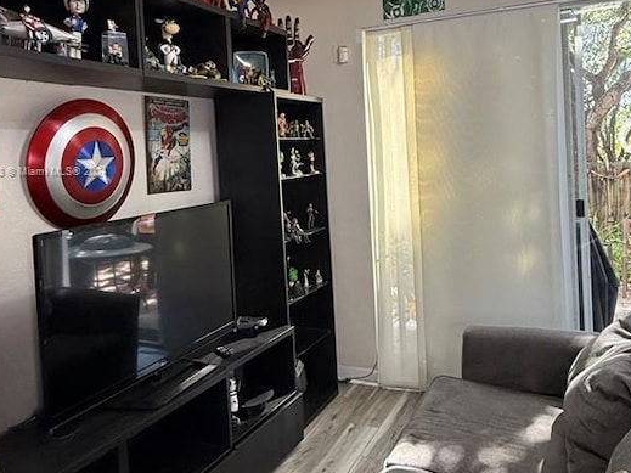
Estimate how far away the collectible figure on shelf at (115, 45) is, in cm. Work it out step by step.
Endpoints: (113, 20), (114, 64)
Actual size ≈ 15.6 cm
Size in pixels = √((114 − 113)² + (64 − 20)²) = 44 px
Focal length ≈ 560 px
Depth = focal length × actual size / size in pixels = 560 × 15.6 / 44 = 198.5 cm
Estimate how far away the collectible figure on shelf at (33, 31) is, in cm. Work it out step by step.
Endpoints: (28, 6), (36, 51)
Actual size ≈ 14.2 cm
Size in pixels = √((36 − 28)² + (51 − 6)²) = 46 px
Depth = focal length × actual size / size in pixels = 560 × 14.2 / 46 = 172.9 cm
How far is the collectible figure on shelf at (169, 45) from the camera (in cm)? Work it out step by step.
Endpoints: (168, 18), (170, 72)
Actual size ≈ 22.4 cm
Size in pixels = √((170 − 168)² + (72 − 18)²) = 54 px
Depth = focal length × actual size / size in pixels = 560 × 22.4 / 54 = 232.3 cm
